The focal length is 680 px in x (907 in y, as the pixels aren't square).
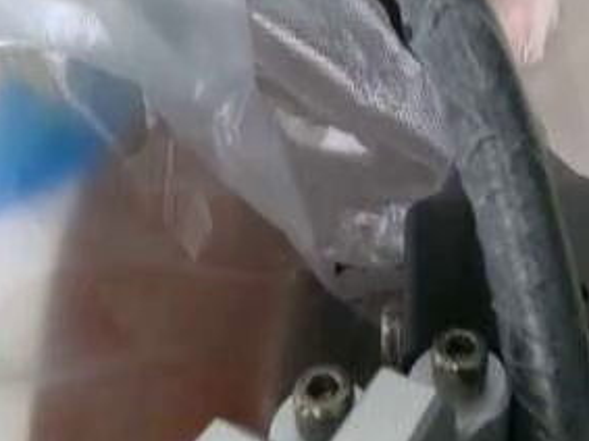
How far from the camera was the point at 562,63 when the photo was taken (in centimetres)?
40.6

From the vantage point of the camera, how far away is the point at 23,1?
0.17 m

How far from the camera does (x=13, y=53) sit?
18.7 cm

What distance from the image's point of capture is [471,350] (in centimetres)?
9.1

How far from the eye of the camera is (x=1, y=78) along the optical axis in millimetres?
190

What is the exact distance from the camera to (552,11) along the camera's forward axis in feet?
1.01
